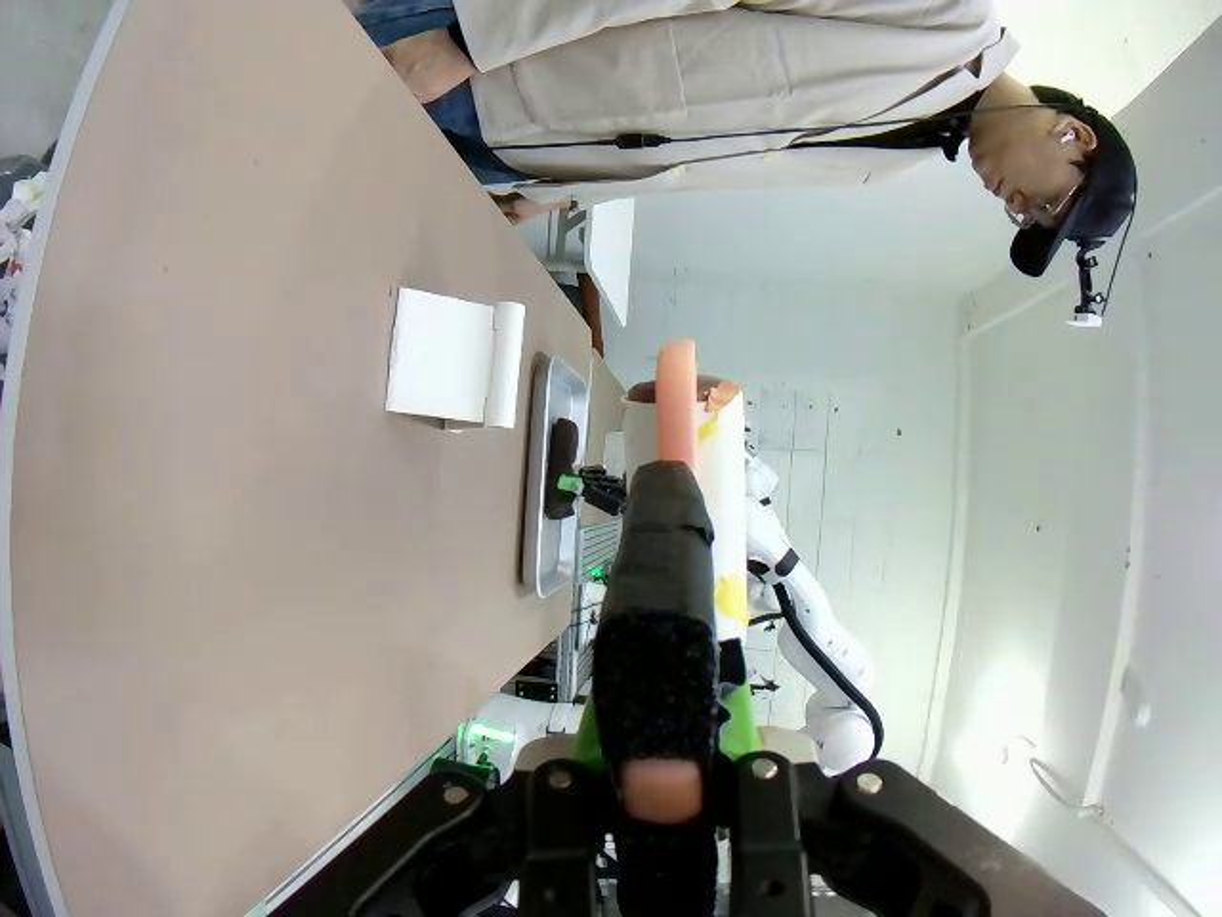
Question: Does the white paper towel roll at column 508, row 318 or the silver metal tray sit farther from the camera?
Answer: The silver metal tray

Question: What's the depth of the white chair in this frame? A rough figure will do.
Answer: 143 cm

